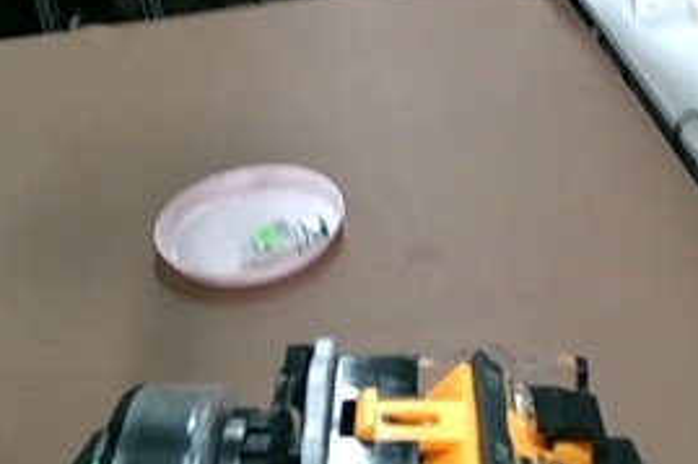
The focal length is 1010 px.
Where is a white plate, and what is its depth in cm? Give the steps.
Location: (252, 226)
Endpoints: (158, 244), (343, 207)
Span in pixels = √((343 - 158)² + (244 - 207)²) = 189 px
Real span ≈ 18.2 cm
Distance = focal length × real span / span in pixels = 1010 × 18.2 / 189 = 97.3 cm
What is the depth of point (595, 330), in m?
0.829
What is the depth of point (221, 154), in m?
1.145
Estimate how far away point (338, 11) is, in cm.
148.8
